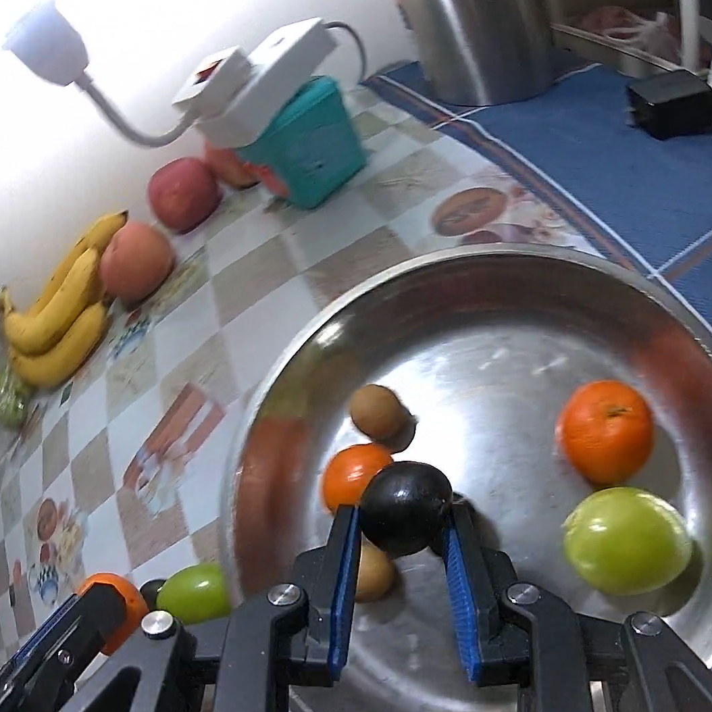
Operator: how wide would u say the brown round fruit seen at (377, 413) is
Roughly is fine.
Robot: around 0.03 m
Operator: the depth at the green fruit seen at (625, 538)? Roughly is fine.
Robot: around 0.12 m
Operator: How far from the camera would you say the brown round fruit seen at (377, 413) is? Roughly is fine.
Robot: around 0.18 m
